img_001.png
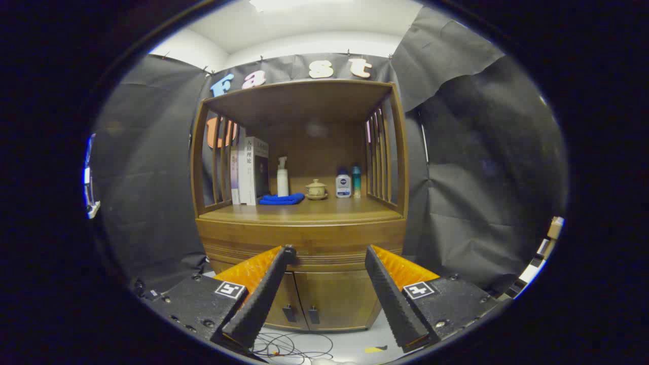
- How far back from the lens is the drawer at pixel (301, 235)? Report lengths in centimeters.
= 32.1
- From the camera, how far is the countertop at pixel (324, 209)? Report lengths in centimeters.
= 44.9
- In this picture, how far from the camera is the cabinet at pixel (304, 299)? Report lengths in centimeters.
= 32.6
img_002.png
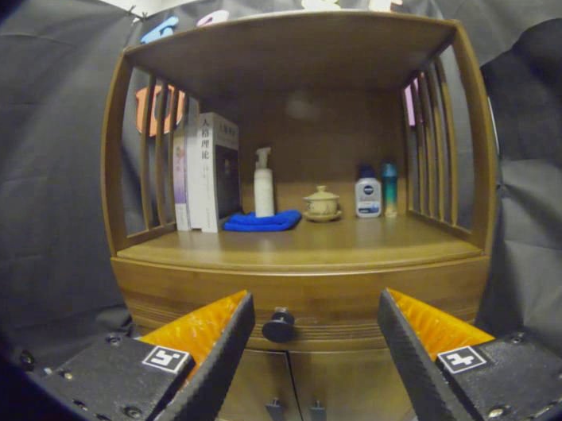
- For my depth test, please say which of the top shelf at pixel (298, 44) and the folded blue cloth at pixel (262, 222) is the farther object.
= folded blue cloth
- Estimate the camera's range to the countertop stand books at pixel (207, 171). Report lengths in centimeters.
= 46.7
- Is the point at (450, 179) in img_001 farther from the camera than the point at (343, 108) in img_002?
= yes
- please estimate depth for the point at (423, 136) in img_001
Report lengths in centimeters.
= 82.7
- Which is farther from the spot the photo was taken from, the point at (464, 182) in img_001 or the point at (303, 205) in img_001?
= point at (464, 182) in img_001
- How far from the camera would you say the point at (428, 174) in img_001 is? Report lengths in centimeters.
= 82.4
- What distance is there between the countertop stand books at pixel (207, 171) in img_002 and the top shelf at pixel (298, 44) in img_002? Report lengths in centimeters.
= 30.5
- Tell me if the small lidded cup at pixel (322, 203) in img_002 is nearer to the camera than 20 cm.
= no
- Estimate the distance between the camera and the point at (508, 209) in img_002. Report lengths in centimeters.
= 59.4
